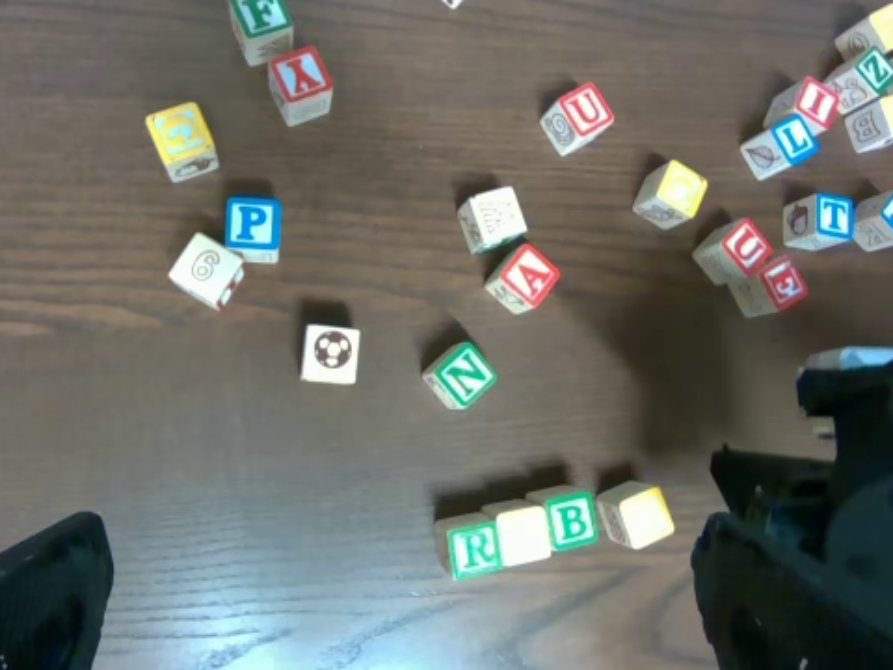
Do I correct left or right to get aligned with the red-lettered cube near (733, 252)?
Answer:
My answer: right.
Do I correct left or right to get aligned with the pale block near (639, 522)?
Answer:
My answer: right.
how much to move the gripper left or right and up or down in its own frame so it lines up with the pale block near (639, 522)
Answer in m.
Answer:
Aligning the claw with the pale block near (639, 522) in the gripper's own frame takes 0.145 m to the right and 0.186 m down.
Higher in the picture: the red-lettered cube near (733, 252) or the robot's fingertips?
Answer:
The red-lettered cube near (733, 252) is higher in the picture.
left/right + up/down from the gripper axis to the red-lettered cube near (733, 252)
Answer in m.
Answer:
Move 0.223 m to the right and 0.053 m down.
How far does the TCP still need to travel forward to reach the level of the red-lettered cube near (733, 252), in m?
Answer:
0.311 m ahead.
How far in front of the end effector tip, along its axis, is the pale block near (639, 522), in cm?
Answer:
Estimated 20.4 cm.
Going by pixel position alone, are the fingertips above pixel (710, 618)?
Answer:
Yes.
